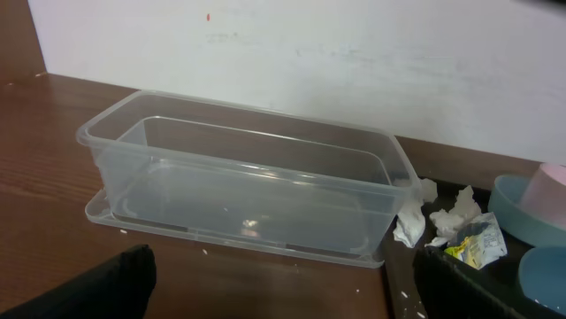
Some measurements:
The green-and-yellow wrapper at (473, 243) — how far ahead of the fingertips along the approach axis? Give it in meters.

0.162 m.

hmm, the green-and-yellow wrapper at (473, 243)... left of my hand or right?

Right.

